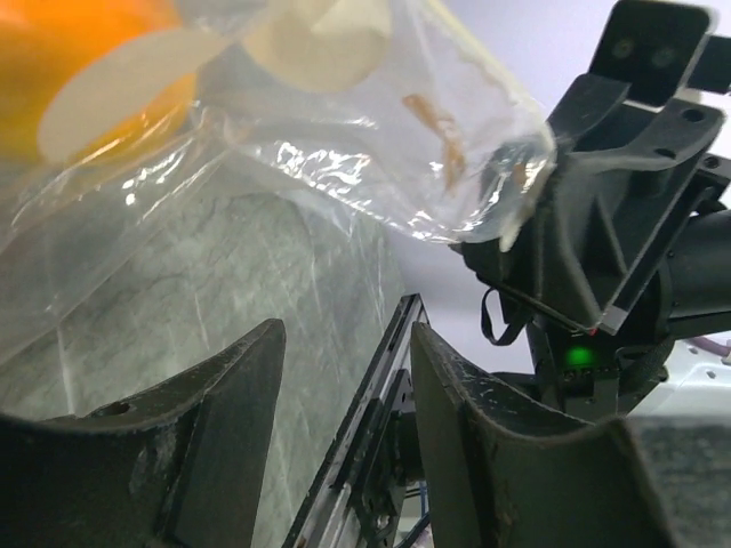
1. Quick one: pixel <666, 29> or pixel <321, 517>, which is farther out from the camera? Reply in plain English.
Probably pixel <321, 517>.
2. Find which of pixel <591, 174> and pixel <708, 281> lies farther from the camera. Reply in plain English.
I'd go with pixel <708, 281>.
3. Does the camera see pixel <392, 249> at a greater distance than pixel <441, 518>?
yes
